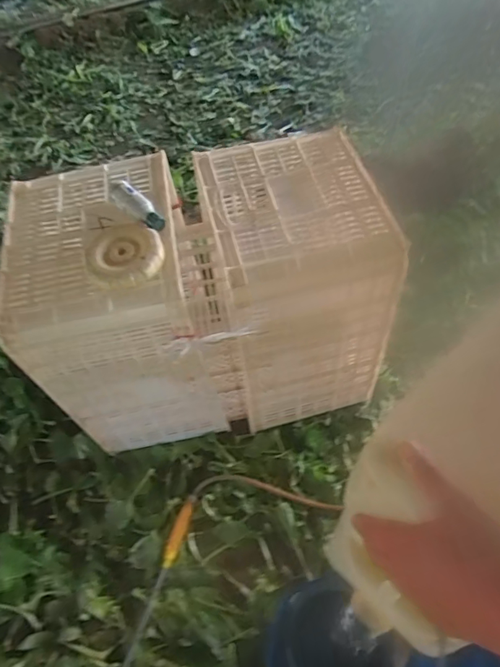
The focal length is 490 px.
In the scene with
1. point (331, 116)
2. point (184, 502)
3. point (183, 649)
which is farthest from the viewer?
point (331, 116)

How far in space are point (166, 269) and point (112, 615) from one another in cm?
75.9

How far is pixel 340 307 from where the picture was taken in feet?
3.098

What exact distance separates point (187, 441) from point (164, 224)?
64.4 centimetres

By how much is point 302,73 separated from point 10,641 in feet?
8.866

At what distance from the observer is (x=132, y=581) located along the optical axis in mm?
1095

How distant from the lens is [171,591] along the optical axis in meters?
1.084

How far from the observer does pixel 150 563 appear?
111.8cm

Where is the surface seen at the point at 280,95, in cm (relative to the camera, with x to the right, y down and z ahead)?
(15.1, -119.6, 246.6)

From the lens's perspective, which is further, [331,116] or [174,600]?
[331,116]

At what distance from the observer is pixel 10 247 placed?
2.914 feet

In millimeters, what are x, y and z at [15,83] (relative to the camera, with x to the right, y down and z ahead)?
(-1133, -1211, 2374)

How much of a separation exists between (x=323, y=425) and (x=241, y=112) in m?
1.664

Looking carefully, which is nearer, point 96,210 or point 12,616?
point 96,210

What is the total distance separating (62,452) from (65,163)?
1.260 m

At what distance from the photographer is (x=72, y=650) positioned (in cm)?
101.7

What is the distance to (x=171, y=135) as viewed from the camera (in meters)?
2.249

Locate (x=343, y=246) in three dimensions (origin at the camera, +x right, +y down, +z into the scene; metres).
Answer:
(0.164, -0.154, 0.867)

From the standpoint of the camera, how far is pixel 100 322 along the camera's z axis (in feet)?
2.764

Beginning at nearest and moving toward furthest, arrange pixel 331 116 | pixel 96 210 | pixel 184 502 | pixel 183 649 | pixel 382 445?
pixel 382 445, pixel 96 210, pixel 183 649, pixel 184 502, pixel 331 116

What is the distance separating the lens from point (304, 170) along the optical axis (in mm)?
1000

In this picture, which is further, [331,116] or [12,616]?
[331,116]

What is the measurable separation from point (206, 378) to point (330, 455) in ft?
1.267
